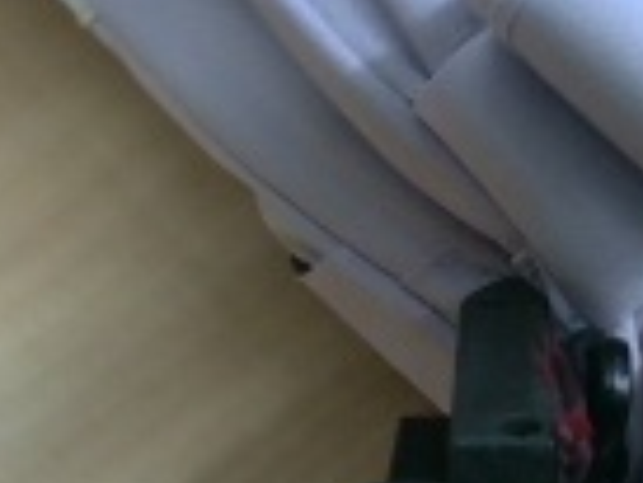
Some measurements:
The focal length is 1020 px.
what's the real distance the spot at pixel <194, 415> to the spot at pixel <420, 44>
2.9 inches
In this picture, how far from the camera is the spot at pixel <462, 222>?
4.4 inches
Tell me the distance between the camera and the spot at pixel <542, 372>.
3.4 inches
Judging from the image, how far is the spot at pixel <176, 58> from the spot at pixel <213, 30>?
0.2 inches
The spot at pixel <176, 58> vs the spot at pixel <551, 293>: how much deeper into the scene is the first?
1.0 inches
